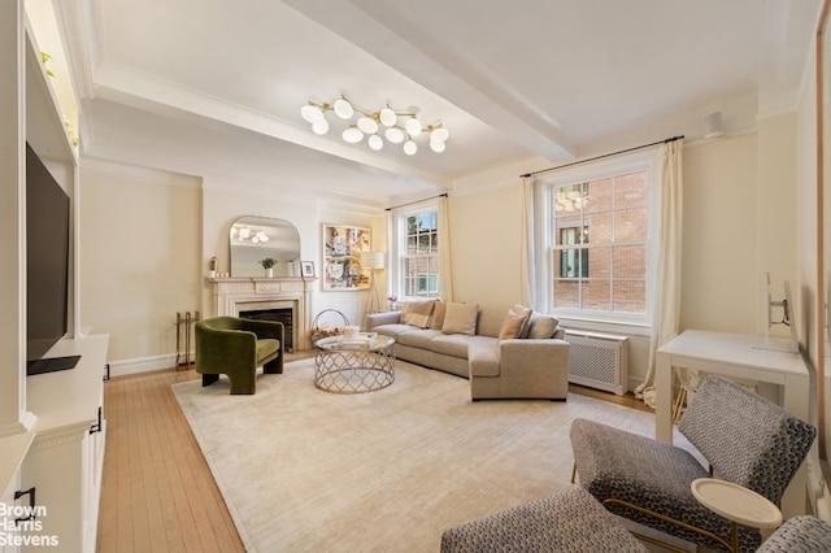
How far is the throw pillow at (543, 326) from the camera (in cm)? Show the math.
Edges: (529, 326), (558, 325)
Real size ~ 31.1 cm
Size in pixels = sqrt((558 - 529)**2 + (326 - 325)**2) = 29 px
Focal length ~ 330 px
Distance = focal length * real size / size in pixels = 330 * 31.1 / 29 = 353.9 cm
